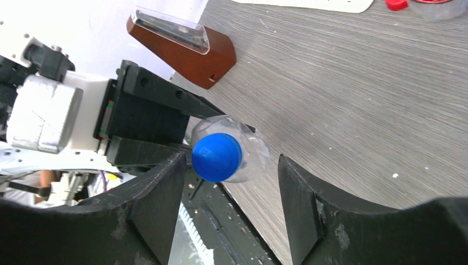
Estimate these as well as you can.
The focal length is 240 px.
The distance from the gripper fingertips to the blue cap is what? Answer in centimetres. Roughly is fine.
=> 1 cm
